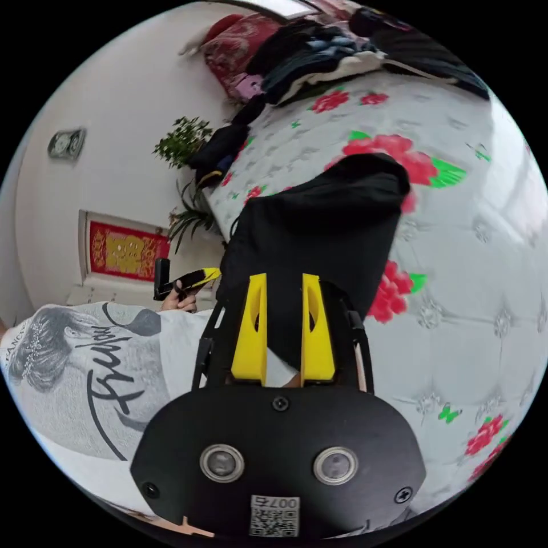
depth to point column 333, row 173 = 295 millimeters.
range to point column 397, row 370 = 179 millimeters.
farther from viewpoint point column 156, row 196 vs point column 375, row 294 = Point column 156, row 196.
point column 375, row 232 depth from viewpoint = 231 millimeters.
depth reading for point column 185, row 210 = 1541 millimeters.
point-to-point distance point column 333, row 173–point column 375, row 294 = 267 millimeters.
depth reading for point column 164, row 188 = 1300 millimeters.
